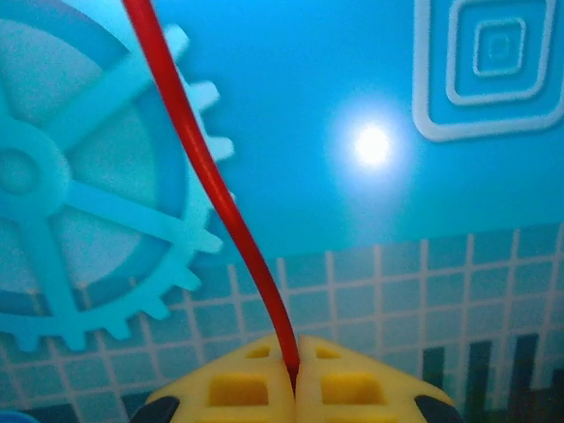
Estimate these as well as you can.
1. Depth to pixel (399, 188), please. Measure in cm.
27.4
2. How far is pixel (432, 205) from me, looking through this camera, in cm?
28.0
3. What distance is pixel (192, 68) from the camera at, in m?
0.239
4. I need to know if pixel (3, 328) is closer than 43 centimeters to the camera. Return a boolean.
true
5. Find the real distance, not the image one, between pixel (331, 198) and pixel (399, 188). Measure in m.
0.050
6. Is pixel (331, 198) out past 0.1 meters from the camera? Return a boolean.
true
